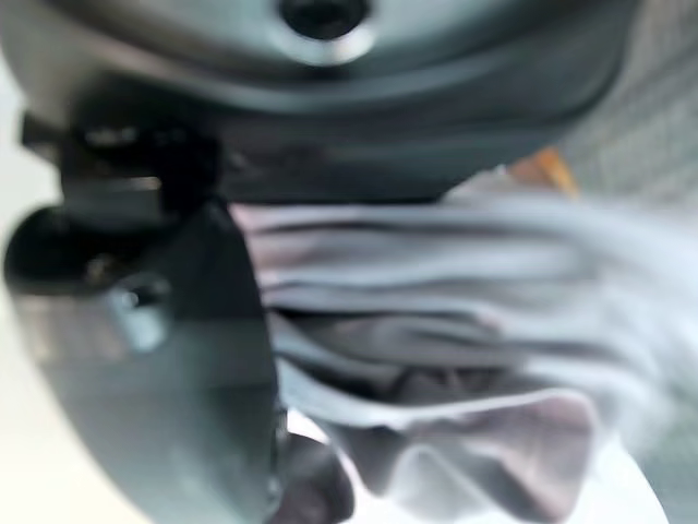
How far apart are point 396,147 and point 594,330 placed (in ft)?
0.400

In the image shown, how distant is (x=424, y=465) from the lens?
0.113 m

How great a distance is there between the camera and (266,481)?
7.4 centimetres

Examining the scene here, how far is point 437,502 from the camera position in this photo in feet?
0.373

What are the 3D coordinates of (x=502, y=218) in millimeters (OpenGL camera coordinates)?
(54, 19, -114)

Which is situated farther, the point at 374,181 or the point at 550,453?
the point at 550,453

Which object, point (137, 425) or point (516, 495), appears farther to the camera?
point (516, 495)

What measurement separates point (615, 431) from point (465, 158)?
13.5 cm

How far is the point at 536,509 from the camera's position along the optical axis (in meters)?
0.117

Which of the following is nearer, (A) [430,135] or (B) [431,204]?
(A) [430,135]

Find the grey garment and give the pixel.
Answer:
(436, 326)

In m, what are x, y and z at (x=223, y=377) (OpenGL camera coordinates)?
(-0.023, -0.020, -0.062)

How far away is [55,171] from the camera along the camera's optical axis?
4.7cm

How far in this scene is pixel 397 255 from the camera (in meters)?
0.103

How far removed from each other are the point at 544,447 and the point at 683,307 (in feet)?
0.315

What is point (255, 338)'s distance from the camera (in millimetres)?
67

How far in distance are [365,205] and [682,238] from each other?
0.515 feet

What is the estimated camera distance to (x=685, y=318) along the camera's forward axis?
15.0 cm
